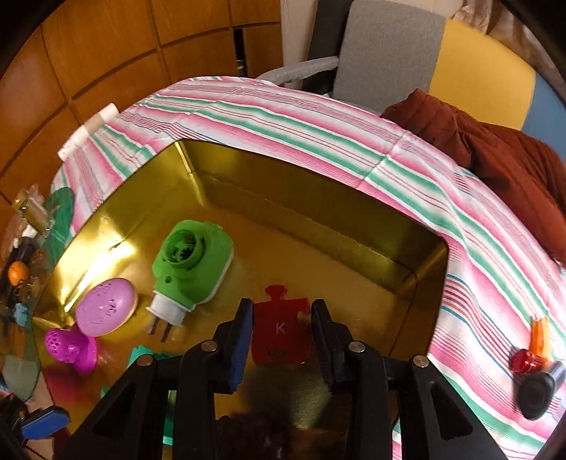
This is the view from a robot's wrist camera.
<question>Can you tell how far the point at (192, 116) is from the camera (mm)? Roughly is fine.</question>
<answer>~330 millimeters</answer>
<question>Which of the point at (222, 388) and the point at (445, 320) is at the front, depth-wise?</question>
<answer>The point at (222, 388)</answer>
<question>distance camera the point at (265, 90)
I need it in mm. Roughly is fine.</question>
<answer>~369 millimeters</answer>
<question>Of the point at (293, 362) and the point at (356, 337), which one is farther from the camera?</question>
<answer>The point at (356, 337)</answer>
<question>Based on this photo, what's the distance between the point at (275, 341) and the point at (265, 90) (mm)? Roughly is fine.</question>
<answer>~459 millimeters</answer>
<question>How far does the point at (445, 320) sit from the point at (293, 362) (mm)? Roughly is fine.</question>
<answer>~130 millimeters</answer>
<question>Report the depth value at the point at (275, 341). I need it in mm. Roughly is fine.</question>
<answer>~110 millimeters</answer>
